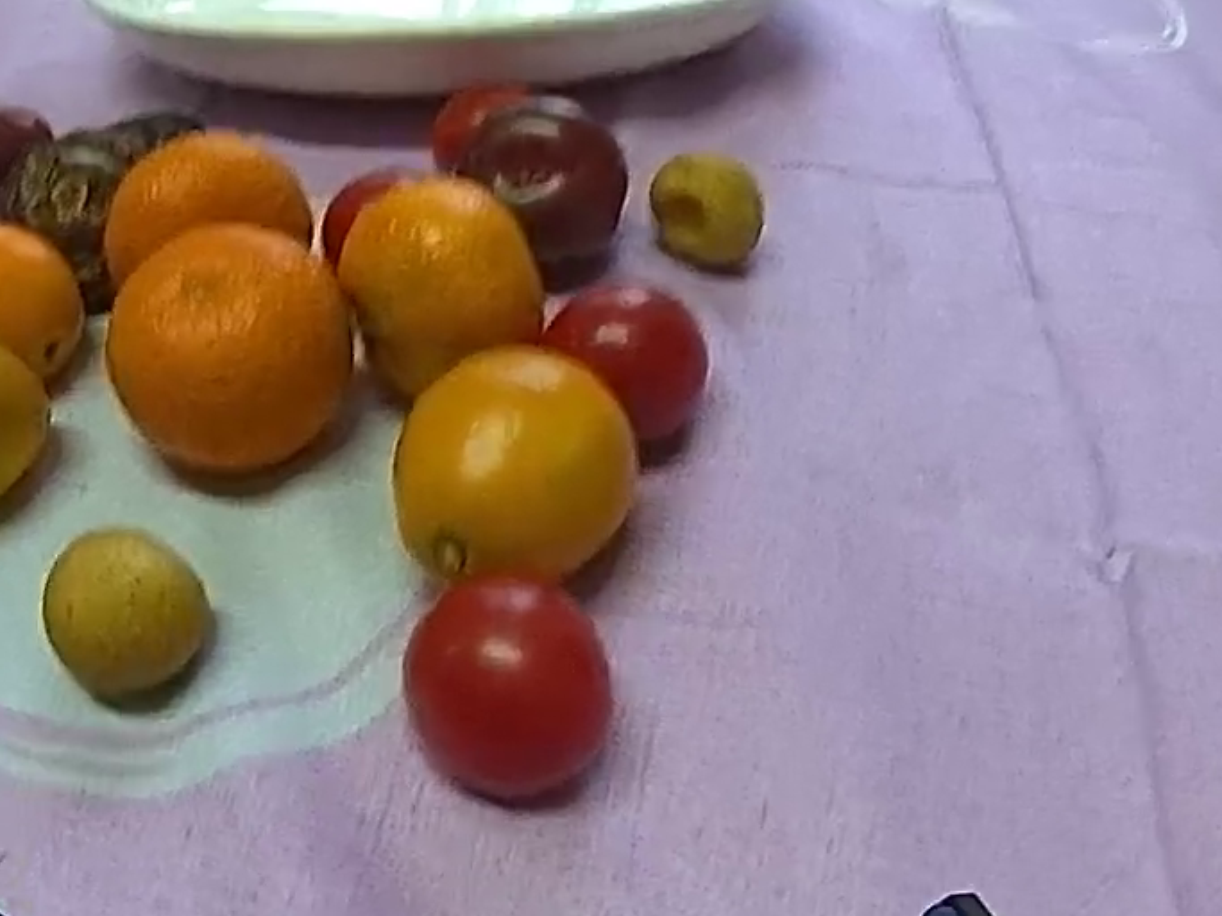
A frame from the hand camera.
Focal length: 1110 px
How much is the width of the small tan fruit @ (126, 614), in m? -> roughly 0.028 m
